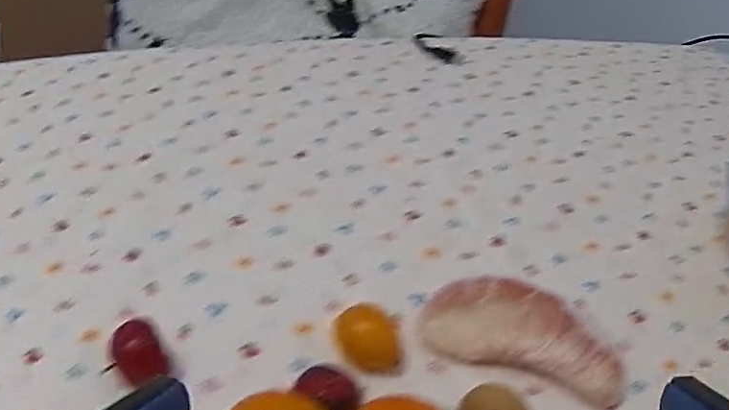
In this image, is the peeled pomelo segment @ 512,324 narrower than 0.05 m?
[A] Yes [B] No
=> [A]
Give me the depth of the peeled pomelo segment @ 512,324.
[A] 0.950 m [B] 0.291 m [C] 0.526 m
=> [B]
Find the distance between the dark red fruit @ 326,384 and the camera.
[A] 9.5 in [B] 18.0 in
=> [A]
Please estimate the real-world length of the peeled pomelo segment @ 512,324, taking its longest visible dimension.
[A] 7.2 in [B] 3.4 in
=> [B]
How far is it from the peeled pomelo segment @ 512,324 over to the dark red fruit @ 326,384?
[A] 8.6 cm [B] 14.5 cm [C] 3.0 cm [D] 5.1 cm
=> [A]
